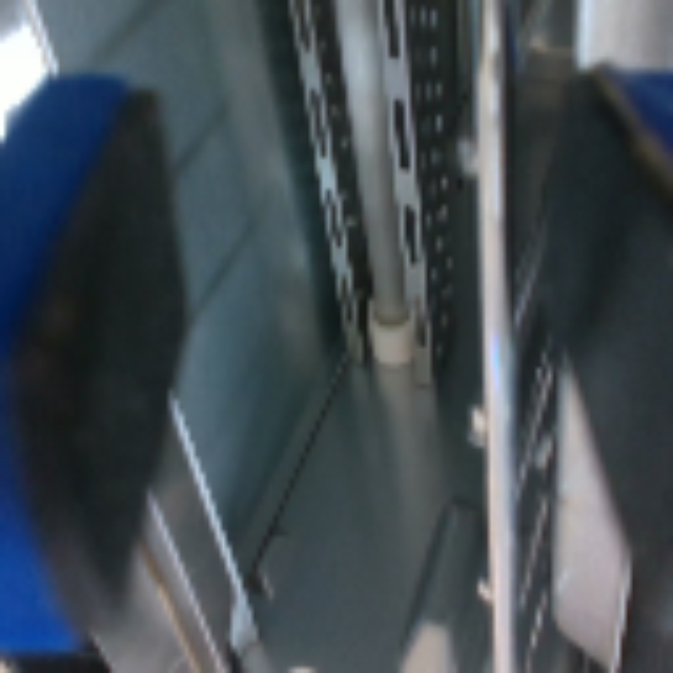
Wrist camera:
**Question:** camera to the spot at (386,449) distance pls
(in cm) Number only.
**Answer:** 19.2

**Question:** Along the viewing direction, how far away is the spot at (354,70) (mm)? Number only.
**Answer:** 168

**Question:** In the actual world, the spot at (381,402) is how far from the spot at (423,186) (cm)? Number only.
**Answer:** 5.3

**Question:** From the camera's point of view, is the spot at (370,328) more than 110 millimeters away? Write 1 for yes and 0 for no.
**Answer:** 1

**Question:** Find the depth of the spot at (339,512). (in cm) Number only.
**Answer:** 18.3

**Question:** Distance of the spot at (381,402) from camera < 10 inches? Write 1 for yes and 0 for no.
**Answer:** 1

